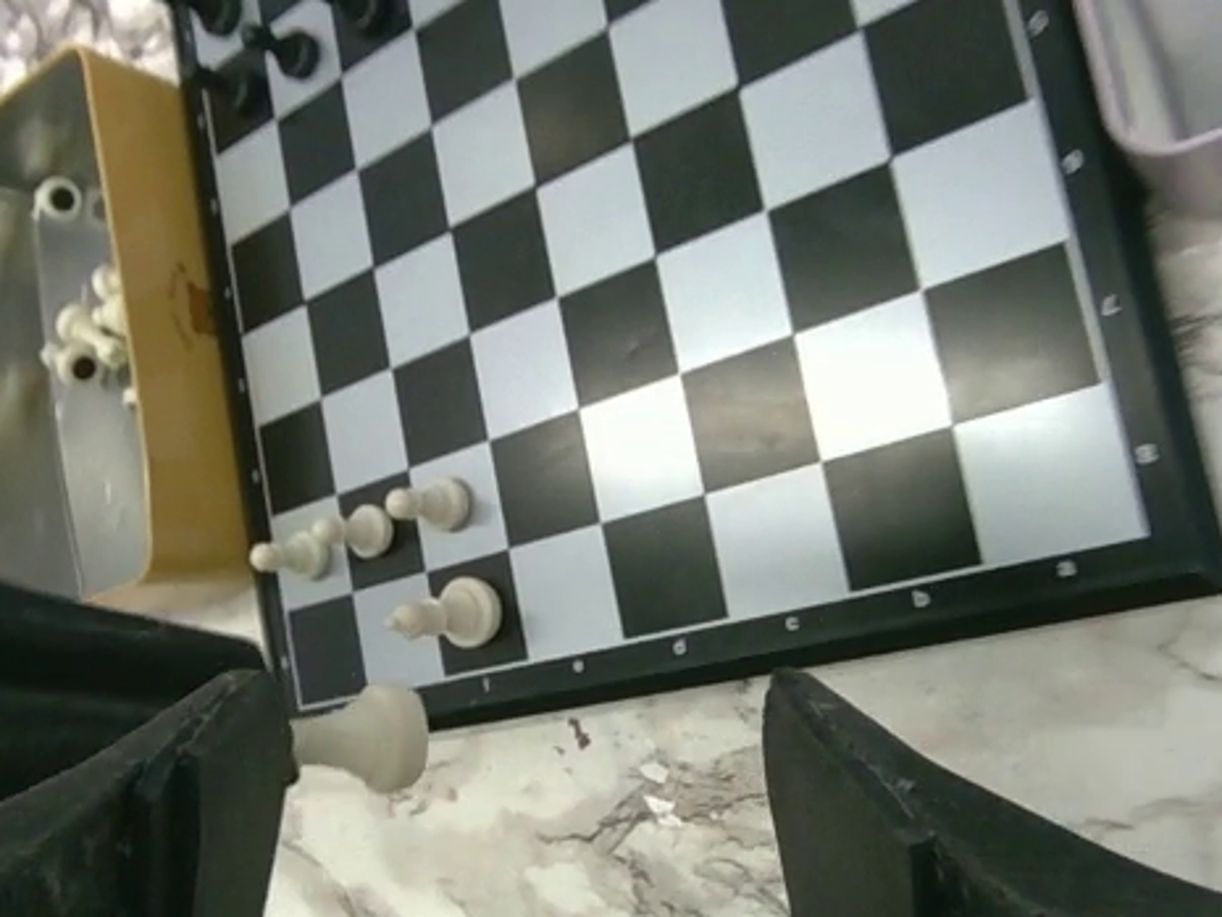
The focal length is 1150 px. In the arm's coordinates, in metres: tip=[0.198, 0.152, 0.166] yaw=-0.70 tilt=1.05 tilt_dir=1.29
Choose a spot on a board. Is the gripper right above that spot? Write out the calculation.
Board: pixel (674, 229)
Spot straight below the gripper: (891, 653)
Gap right in the picture ≈ -0.052 m
Gap up in the picture ≈ 0.107 m
Picture right, in the arm's axes = (cos(yaw), sin(yaw)) = (cos(-0.70), sin(-0.70)) = (0.765, -0.644)
Picture up, in the arm's axes = (-sin(yaw), cos(yaw)) = (0.644, 0.765)
Move = gap right * picture right + gap up * picture up = -0.052 * (0.765, -0.644) + 0.107 * (0.644, 0.765) = (0.029, 0.115) m
Goal = tip + move = (0.198, 0.152) + (0.029, 0.115) = (0.227, 0.267) m
Distance to move = sqrt(0.029^2 + 0.115^2) = 0.119 m
Lined up (within 0.02 m)? 0.119 >= 0.02, so no
